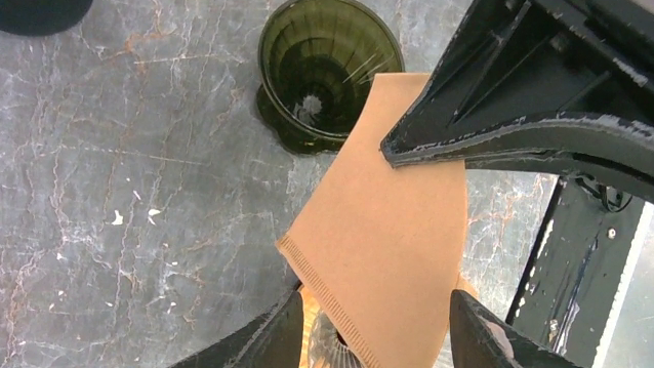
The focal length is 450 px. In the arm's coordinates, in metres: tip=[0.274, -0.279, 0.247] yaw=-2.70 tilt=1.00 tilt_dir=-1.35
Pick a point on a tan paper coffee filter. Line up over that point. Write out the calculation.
Tan paper coffee filter: at (371, 245)
Where the gripper would land: (351, 296)
Error right in the picture ≈ 0.008 m
Error up in the picture ≈ 0.020 m
Picture right, in the arm's axes = (cos(yaw), sin(yaw)) = (cos(-2.70), sin(-2.70)) = (-0.904, -0.427)
Picture up, in the arm's axes = (-sin(yaw), cos(yaw)) = (0.427, -0.904)
Move = error right × picture right + error up × picture up = 0.008 × (-0.904, -0.427) + 0.020 × (0.427, -0.904) = (0.001, -0.021) m
New position = tip + move = (0.274, -0.279) + (0.001, -0.021) = (0.275, -0.300) m
Length of the move = √(0.001² + (-0.021)²) = 0.021 m
Lined up already (within 0.02 m)? 0.021 ≥ 0.02, so no
